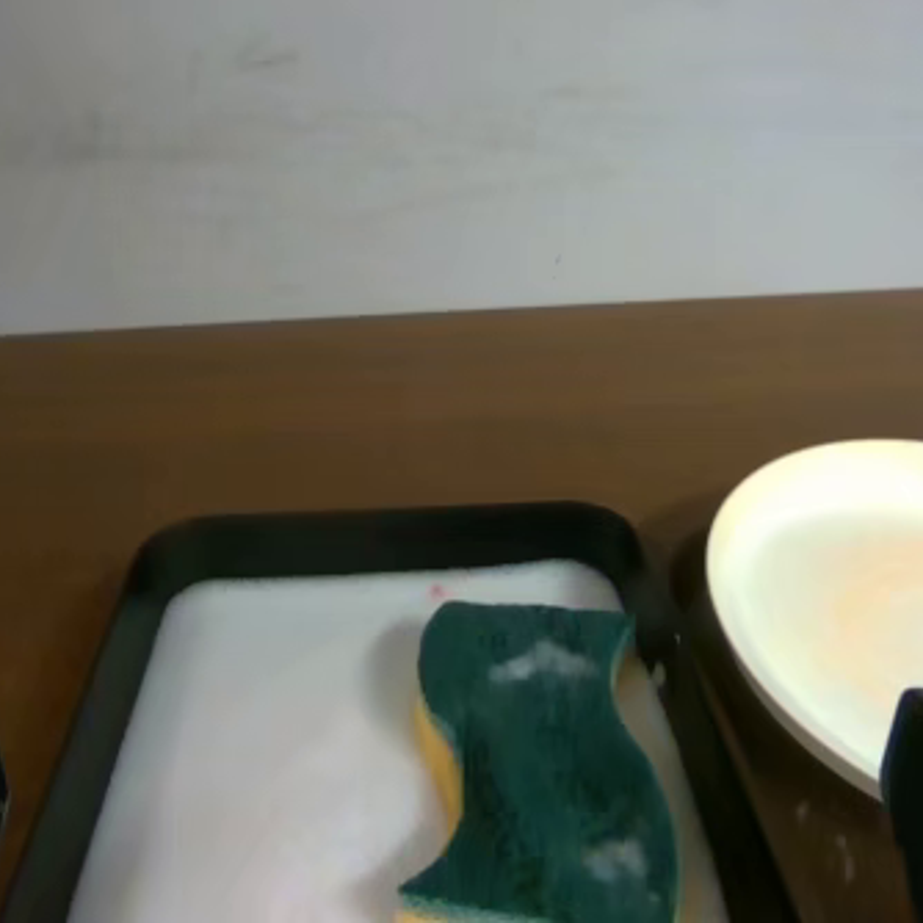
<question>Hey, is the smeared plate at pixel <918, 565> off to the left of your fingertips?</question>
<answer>No.</answer>
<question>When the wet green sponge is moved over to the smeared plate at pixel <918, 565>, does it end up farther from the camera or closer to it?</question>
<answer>Farther.</answer>
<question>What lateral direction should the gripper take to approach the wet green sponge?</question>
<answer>Right.</answer>
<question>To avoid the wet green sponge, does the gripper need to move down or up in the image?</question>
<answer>Up.</answer>
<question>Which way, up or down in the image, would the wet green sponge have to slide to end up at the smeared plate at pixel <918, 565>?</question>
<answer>Up.</answer>
